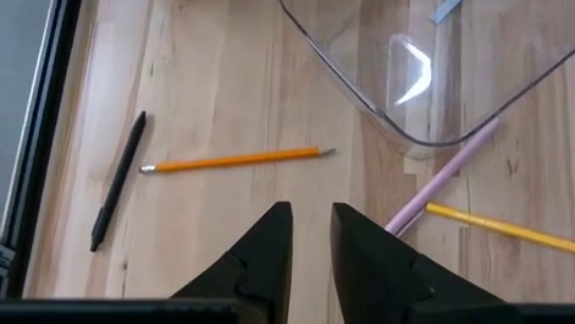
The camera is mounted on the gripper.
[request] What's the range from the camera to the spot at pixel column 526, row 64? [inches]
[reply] about 12.9 inches
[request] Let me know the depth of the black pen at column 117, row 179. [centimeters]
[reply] about 38.8 centimeters
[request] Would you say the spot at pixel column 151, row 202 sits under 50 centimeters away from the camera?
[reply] yes
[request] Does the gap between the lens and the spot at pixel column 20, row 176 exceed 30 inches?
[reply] no
